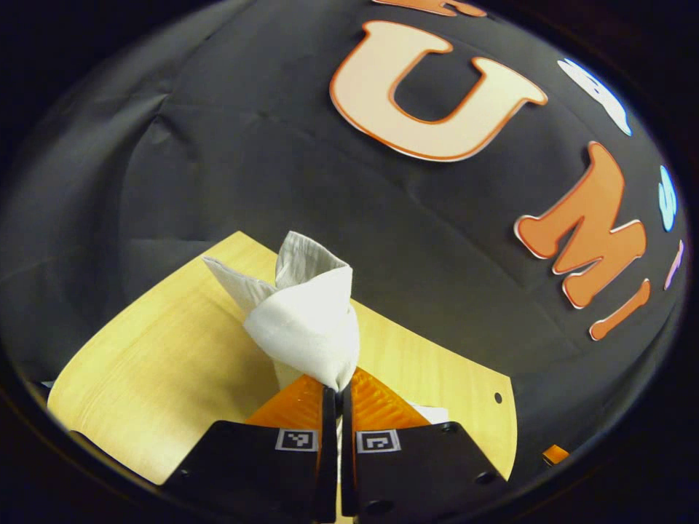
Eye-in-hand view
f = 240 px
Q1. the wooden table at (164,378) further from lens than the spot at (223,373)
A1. no

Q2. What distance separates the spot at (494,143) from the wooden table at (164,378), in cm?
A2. 70.1

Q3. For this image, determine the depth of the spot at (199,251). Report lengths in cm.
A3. 56.3

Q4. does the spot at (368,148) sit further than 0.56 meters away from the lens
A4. no

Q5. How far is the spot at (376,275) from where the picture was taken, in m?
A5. 0.557

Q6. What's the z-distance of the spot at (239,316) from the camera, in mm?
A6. 416

